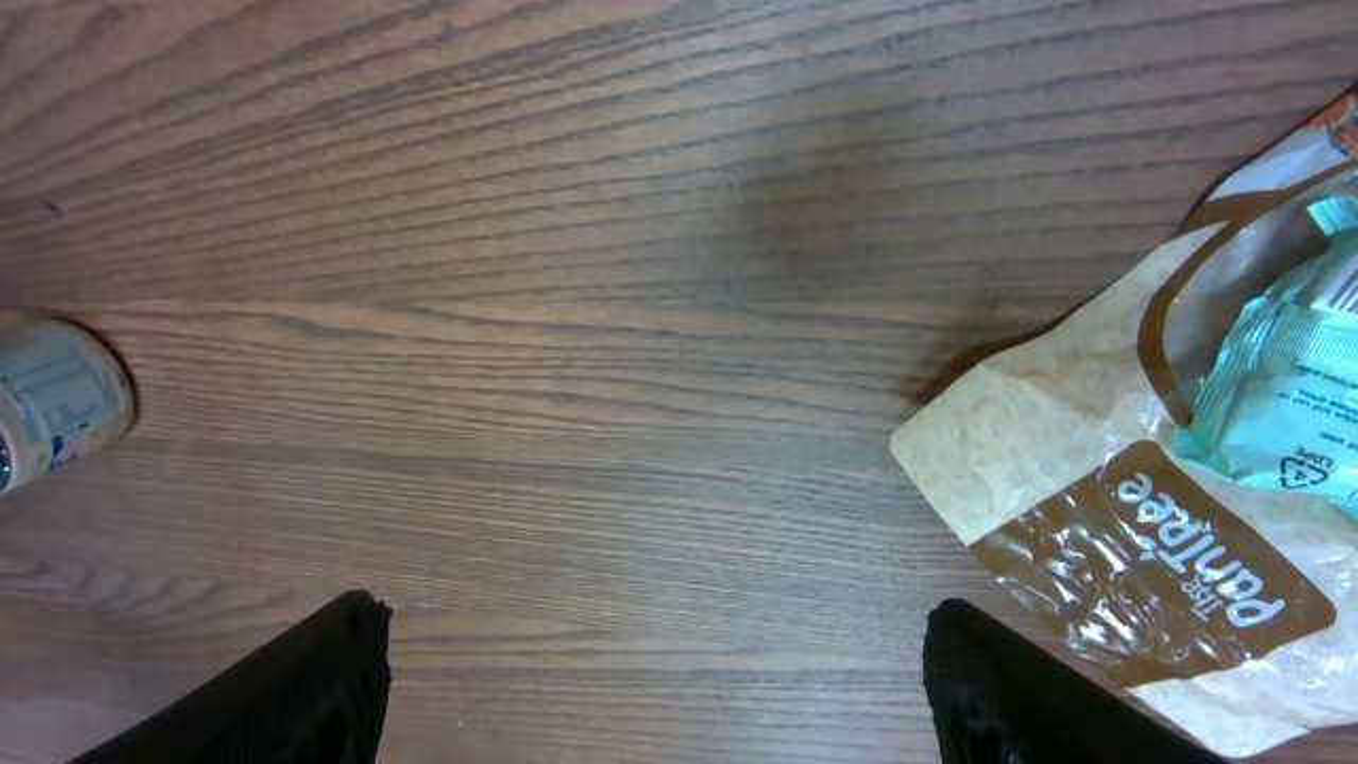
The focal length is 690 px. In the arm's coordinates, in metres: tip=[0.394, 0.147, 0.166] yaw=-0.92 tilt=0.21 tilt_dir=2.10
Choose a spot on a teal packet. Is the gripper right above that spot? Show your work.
Teal packet: pixel (1269, 433)
Going straight down, the gripper lands at: (772, 294)
Offset right in the picture ≈ 0.132 m
Offset up in the picture ≈ -0.011 m
Picture right, in the arm's axes = (cos(yaw), sin(yaw)) = (cos(-0.92), sin(-0.92)) = (0.606, -0.796)
Picture up, in the arm's axes = (-sin(yaw), cos(yaw)) = (0.796, 0.606)
Move = offset right × picture right + offset up × picture up = 0.132 × (0.606, -0.796) + (-0.011) × (0.796, 0.606) = (0.071, -0.112) m
New position = tip + move = (0.394, 0.147) + (0.071, -0.112) = (0.465, 0.035) m
Length of the move = √(0.071² + (-0.112)²) = 0.133 m
Lined up (within 0.02 m)? 0.133 ≥ 0.02, so no
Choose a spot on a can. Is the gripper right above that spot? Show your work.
Can: pixel (68, 402)
Going straight down, the gripper lands at: (772, 294)
Offset right in the picture ≈ -0.311 m
Offset up in the picture ≈ -0.061 m
Picture right, in the arm's axes = (cos(yaw), sin(yaw)) = (cos(-0.92), sin(-0.92)) = (0.606, -0.796)
Picture up, in the arm's axes = (-sin(yaw), cos(yaw)) = (0.796, 0.606)
Move = offset right × picture right + offset up × picture up = -0.311 × (0.606, -0.796) + (-0.061) × (0.796, 0.606) = (-0.237, 0.211) m
New position = tip + move = (0.394, 0.147) + (-0.237, 0.211) = (0.157, 0.358) m
Length of the move = √((-0.237)² + 0.211²) = 0.317 m
Lined up (within 0.02 m)? 0.317 ≥ 0.02, so no
